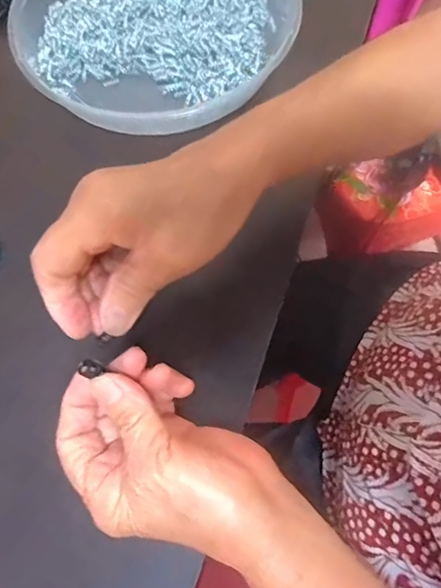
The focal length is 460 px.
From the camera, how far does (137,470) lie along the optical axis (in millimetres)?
211

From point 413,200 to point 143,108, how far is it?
0.467 metres

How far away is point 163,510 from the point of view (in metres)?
0.206

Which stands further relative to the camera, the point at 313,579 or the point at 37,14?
the point at 37,14

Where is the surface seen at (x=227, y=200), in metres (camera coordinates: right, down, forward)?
(0.003, -0.043, 0.214)

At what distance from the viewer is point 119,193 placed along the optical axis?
0.199m

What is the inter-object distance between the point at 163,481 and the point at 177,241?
0.109 metres

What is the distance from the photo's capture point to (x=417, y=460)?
298mm

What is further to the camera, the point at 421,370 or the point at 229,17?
the point at 229,17

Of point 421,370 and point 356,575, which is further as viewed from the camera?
point 421,370

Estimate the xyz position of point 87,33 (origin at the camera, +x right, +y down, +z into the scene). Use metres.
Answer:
(-0.118, -0.232, 0.412)

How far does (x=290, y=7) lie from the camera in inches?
15.84

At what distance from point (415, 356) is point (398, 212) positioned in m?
0.413

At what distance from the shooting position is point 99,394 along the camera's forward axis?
9.20 inches

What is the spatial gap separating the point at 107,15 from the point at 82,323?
1.071 ft

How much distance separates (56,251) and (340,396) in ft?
1.099

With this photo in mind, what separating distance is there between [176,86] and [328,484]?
376 millimetres

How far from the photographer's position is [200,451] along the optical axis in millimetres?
221

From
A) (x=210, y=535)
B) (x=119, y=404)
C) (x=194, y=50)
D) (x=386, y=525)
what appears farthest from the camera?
(x=194, y=50)

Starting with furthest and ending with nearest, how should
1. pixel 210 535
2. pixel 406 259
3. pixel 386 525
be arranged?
pixel 406 259 > pixel 386 525 > pixel 210 535

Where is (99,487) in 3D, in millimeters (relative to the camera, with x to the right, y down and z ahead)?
(-59, 94, 221)

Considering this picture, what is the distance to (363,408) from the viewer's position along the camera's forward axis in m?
0.369

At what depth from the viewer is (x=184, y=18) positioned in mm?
411
